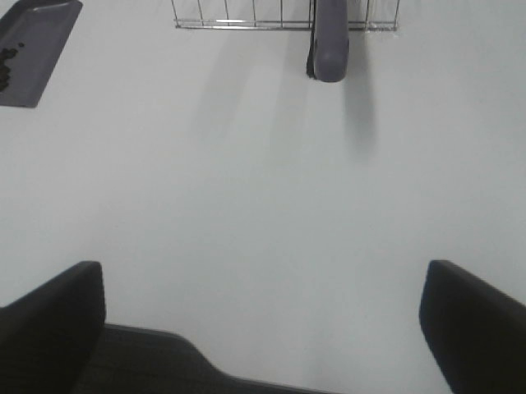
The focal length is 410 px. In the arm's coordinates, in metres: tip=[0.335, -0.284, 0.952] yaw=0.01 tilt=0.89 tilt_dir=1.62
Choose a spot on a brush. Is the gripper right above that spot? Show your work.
Brush: pixel (331, 36)
Where the gripper would land: (268, 371)
Gap right in the picture ≈ 0.051 m
Gap up in the picture ≈ 0.220 m
Picture right, in the arm's axes = (cos(yaw), sin(yaw)) = (cos(0.01), sin(0.01)) = (1.000, 0.010)
Picture up, in the arm's axes = (-sin(yaw), cos(yaw)) = (-0.010, 1.000)
Move = gap right · picture right + gap up · picture up = 0.051 · (1.000, 0.010) + 0.220 · (-0.010, 1.000) = (0.049, 0.221) m
New position = tip + move = (0.335, -0.284) + (0.049, 0.221) = (0.384, -0.063) m
Length of the move = √(0.049² + 0.221²) = 0.226 m
Lined up (within 0.02 m)? 0.226 ≥ 0.02, so no
